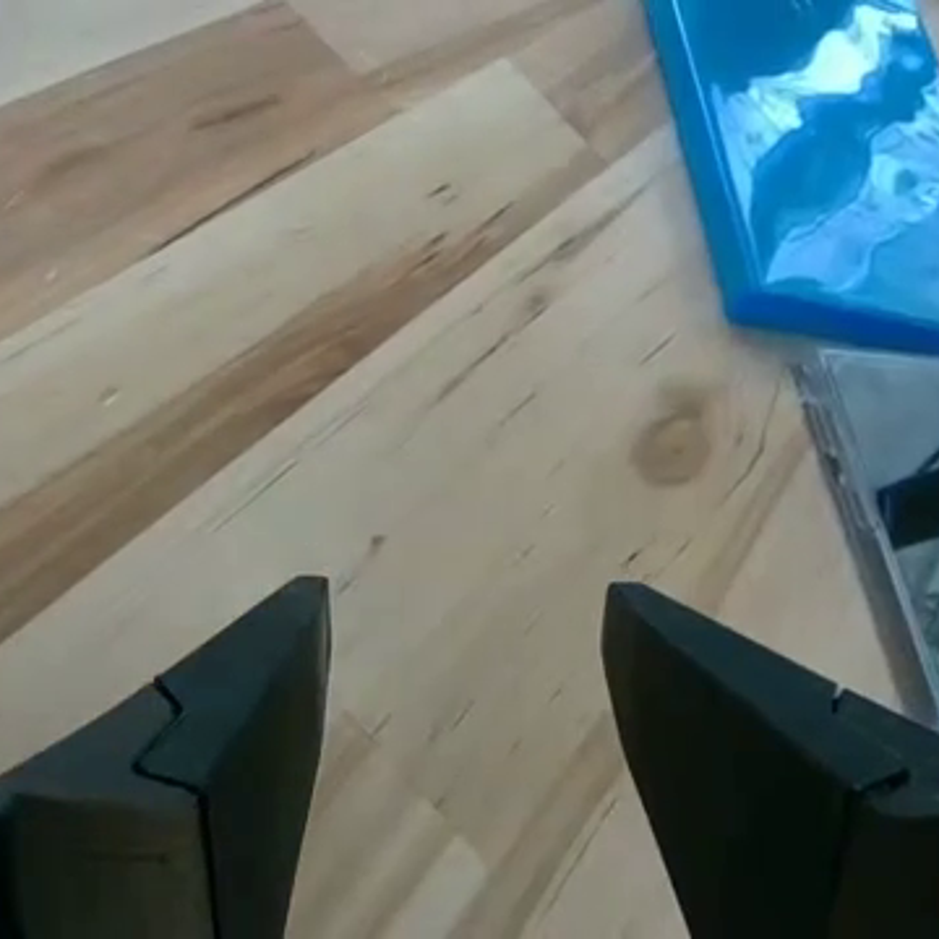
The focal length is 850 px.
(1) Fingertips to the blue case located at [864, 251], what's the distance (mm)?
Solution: 224 millimetres
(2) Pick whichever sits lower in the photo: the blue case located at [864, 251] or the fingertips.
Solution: the fingertips
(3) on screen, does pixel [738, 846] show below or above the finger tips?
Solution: below
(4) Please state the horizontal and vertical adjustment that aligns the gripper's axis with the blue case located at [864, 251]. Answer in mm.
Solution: 134 millimetres right / 32 millimetres up
